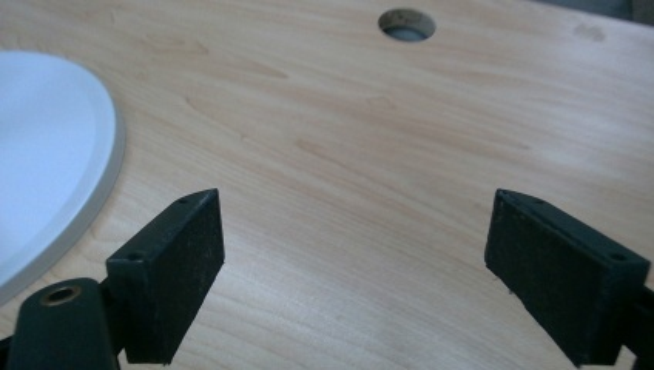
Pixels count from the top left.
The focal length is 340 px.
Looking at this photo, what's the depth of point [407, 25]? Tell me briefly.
Estimated at 295 millimeters.

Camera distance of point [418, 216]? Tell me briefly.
192 millimeters or so.

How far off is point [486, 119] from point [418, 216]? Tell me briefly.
Somewhere around 95 millimeters.

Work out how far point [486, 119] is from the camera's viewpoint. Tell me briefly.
Around 232 millimeters.

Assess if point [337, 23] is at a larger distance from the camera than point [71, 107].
Yes.

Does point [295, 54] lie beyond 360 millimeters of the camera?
No.

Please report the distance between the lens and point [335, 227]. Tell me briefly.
It's 188 millimeters away.

